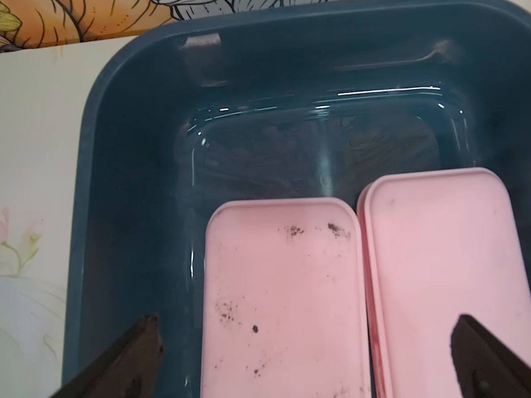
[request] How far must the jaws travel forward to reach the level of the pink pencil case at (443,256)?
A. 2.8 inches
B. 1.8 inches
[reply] A
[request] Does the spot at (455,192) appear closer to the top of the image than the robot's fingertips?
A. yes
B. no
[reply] A
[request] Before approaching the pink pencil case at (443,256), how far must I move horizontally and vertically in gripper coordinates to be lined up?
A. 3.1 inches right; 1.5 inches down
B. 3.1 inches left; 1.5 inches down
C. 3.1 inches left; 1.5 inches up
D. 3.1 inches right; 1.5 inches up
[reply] A
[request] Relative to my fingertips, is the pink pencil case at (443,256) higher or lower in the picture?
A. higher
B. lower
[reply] A
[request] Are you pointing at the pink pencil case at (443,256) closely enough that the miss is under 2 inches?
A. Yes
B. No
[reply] B
